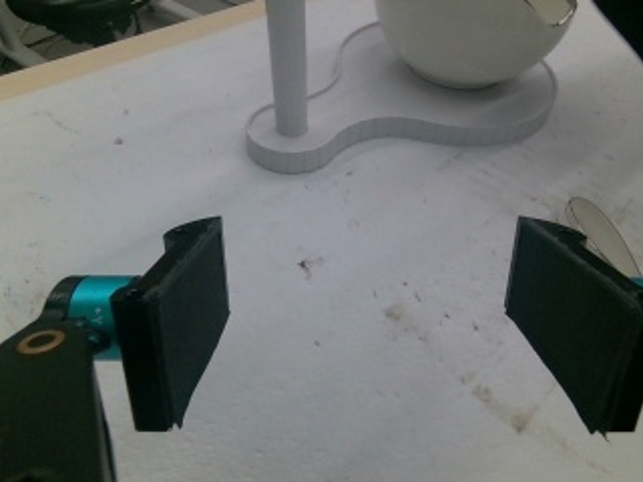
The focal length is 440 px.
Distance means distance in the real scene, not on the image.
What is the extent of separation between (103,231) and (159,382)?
187mm

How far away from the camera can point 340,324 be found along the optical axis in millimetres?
204

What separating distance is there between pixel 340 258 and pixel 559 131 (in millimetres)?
203

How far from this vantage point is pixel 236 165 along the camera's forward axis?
0.899 feet

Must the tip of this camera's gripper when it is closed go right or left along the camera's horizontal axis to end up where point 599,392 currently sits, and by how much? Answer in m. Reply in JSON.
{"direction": "right", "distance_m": 0.038}

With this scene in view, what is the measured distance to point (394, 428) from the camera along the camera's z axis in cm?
17.4

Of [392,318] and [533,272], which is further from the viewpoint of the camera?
[392,318]

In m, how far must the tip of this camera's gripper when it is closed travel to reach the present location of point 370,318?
0.10

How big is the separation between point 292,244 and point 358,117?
107 mm

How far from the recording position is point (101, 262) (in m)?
0.22

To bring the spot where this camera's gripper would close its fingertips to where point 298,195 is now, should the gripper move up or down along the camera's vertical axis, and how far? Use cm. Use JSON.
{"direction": "up", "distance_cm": 3.4}

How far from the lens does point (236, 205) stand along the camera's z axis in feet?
0.82

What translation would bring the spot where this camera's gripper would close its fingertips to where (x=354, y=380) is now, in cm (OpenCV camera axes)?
(0.2, 5.2, 7.3)

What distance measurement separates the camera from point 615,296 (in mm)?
73

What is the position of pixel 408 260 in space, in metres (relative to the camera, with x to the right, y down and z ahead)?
(0.046, 0.010, 0.230)

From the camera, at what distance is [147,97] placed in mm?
319

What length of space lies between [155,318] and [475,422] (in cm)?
15.1

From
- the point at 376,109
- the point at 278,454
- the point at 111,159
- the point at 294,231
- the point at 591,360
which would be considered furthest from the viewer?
the point at 376,109

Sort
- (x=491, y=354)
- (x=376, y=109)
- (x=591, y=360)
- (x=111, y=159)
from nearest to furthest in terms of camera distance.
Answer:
(x=591, y=360)
(x=491, y=354)
(x=111, y=159)
(x=376, y=109)

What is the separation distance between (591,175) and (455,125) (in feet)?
0.31

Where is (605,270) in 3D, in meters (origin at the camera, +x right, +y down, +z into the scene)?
(0.053, 0.005, 0.079)

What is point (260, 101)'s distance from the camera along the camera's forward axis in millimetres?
321

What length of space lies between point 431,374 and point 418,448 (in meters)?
0.03

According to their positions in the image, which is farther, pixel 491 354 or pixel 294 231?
pixel 294 231

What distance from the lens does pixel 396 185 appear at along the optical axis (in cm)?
26.7

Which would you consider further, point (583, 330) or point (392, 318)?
point (392, 318)

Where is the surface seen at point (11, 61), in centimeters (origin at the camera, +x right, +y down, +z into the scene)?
(-108.3, -62.8, 153.0)
